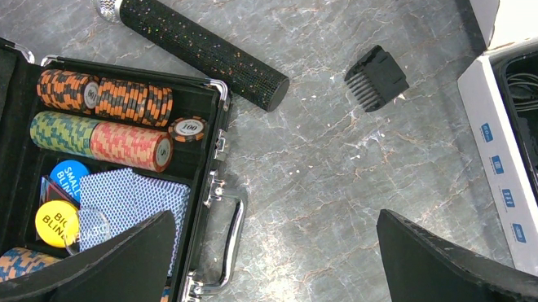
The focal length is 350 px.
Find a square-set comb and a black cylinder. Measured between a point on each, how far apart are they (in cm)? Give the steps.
Square-set comb: pixel (374, 79), depth ≈ 34.0 cm
Black cylinder: pixel (177, 34), depth ≈ 34.2 cm
Offset in the image plane ≈ 19.6 cm
Depth offset = 34.2 − 34.0 = 0.2 cm
Straight-line distance = √(offset in the image plane² + depth offset²) = √(19.6² + 0.2²) = 19.6 cm
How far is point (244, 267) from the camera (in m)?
0.352
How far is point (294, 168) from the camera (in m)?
0.353
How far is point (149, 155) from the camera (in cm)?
32.6
